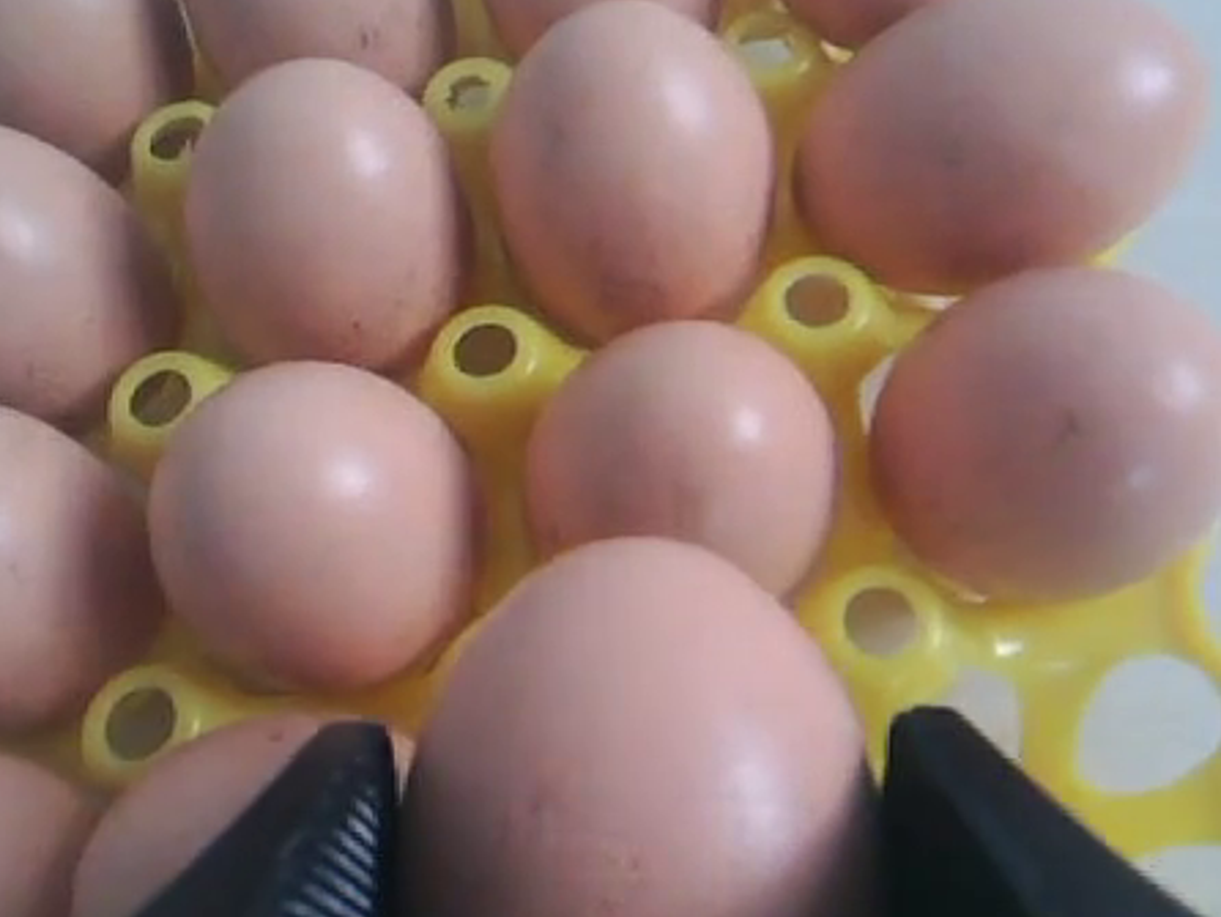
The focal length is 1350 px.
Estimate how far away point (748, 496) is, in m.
0.157
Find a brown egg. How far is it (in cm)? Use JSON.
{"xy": [639, 828], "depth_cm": 9.3}
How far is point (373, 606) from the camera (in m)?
0.163
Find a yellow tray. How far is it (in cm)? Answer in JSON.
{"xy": [502, 362], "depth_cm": 19.1}
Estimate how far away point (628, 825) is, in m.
0.093
